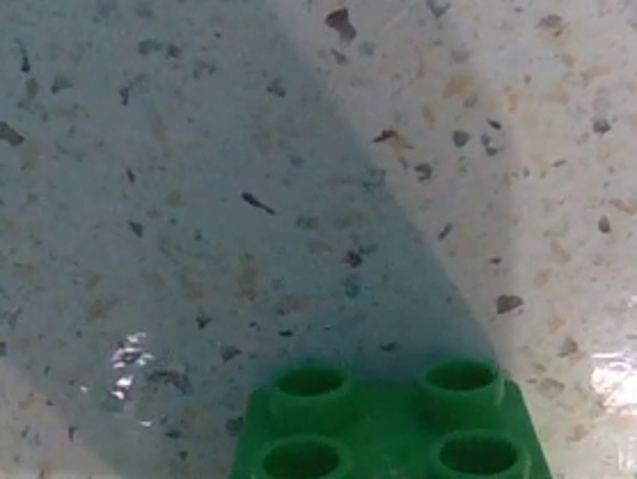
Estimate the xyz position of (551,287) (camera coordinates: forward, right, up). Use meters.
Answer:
(0.100, 0.027, -0.005)

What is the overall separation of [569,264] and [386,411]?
26mm

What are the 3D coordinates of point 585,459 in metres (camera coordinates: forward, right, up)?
(0.106, 0.033, -0.027)

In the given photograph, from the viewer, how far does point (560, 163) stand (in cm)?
9.6

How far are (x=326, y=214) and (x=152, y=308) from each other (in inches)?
0.90

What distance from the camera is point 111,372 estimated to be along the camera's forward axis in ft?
0.346

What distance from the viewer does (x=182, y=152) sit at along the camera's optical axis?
0.319 ft

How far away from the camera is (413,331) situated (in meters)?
0.102

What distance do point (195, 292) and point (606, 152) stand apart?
0.157 feet

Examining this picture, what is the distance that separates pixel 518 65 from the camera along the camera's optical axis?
0.305ft

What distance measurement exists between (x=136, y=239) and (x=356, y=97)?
2.9cm

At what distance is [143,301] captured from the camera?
0.336 ft

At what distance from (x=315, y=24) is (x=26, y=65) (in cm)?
3.0

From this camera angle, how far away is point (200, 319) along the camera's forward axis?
10.3 centimetres

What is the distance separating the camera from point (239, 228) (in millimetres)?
100

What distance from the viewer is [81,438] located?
10.8cm

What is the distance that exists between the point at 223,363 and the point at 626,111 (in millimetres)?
53

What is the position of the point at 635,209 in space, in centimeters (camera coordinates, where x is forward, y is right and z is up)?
(9.7, 3.5, 0.3)
